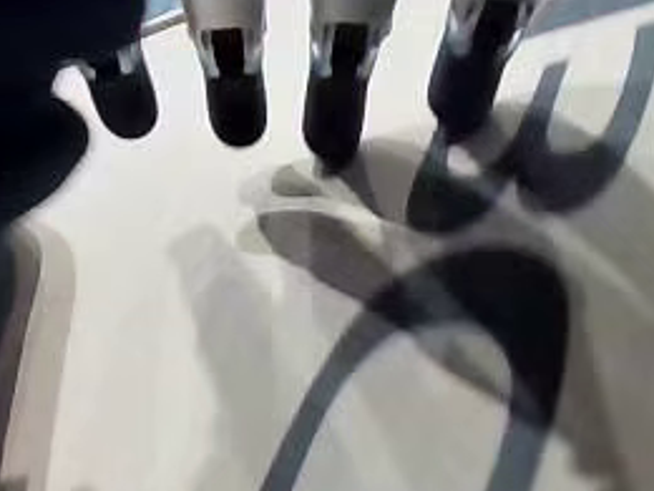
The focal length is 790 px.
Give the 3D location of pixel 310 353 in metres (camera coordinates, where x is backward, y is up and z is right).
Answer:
(-0.137, -0.019, -0.003)

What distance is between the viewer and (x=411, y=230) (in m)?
0.147

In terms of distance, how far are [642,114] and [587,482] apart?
6.8 cm

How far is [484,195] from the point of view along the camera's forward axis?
0.477 feet

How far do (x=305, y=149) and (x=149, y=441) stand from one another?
7.5cm

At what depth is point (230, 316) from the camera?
0.498 ft

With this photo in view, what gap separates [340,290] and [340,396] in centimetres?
2.3

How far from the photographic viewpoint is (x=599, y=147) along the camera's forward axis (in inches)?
5.57

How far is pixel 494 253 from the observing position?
13.6cm

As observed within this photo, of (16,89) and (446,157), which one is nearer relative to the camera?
(16,89)

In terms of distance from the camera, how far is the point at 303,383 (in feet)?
0.436

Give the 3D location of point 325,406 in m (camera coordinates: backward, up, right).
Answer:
(-0.128, -0.026, 0.000)

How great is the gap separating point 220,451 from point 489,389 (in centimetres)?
4.5

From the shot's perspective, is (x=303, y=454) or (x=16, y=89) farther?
(x=303, y=454)

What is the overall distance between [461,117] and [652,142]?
3.3 centimetres

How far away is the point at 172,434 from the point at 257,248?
4.4 cm

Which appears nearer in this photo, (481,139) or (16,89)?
(16,89)

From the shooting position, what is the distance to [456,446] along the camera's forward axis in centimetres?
11.4

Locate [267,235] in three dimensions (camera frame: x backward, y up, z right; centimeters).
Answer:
(-16.4, 0.2, -1.3)

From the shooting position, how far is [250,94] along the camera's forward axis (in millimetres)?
156

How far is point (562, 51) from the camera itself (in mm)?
163
